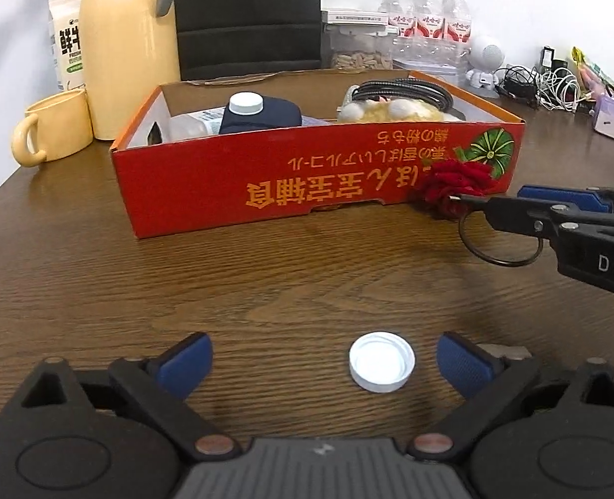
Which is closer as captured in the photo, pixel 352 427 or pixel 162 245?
pixel 352 427

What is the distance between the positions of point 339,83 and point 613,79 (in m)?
0.929

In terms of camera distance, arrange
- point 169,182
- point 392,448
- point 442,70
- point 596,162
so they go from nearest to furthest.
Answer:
1. point 392,448
2. point 169,182
3. point 596,162
4. point 442,70

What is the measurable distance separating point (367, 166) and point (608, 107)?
61.9 centimetres

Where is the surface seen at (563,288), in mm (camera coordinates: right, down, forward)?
(173, 27, 208)

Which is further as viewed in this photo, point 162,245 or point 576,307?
point 162,245

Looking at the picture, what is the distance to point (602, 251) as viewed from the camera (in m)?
0.101

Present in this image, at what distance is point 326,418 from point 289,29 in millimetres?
562

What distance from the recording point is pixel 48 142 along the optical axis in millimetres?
393

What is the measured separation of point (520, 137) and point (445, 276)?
0.161 meters

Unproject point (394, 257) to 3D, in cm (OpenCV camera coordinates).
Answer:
(5.7, 0.6, 23.8)

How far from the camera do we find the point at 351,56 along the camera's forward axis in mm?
548

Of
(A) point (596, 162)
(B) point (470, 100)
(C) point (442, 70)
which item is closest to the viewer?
(B) point (470, 100)

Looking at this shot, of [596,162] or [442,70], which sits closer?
[596,162]

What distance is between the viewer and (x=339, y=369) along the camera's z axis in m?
0.170

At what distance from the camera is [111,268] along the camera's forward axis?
0.231m

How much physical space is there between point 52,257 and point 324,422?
237mm

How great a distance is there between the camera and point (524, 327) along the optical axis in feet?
0.605

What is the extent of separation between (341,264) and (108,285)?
0.500ft

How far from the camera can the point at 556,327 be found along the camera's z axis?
181mm

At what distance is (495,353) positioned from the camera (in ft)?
0.340

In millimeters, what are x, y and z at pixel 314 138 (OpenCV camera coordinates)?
(5, -73, 237)

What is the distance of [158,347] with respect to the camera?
18.0 cm
